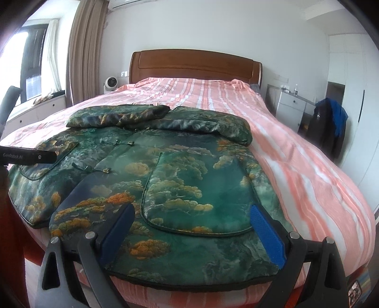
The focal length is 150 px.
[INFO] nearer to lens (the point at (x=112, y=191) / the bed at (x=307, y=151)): the point at (x=112, y=191)
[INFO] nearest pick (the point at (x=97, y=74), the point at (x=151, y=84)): the point at (x=151, y=84)
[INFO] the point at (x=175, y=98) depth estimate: 97.6 centimeters
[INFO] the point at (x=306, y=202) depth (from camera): 21.3 centimeters
